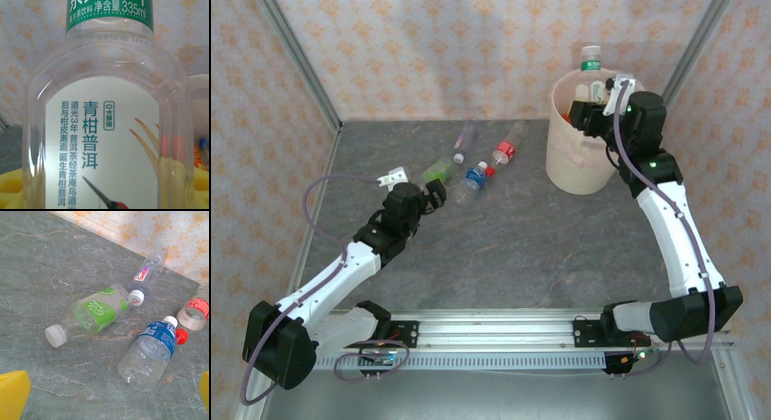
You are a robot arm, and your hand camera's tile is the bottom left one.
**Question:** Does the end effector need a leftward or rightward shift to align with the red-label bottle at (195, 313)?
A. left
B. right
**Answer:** B

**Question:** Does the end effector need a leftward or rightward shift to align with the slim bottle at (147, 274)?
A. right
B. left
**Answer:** A

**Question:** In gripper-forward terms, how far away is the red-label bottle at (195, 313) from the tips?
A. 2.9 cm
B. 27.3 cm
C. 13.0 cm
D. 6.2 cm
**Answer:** B

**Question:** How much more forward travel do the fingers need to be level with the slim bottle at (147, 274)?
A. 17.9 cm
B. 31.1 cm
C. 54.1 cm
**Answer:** B

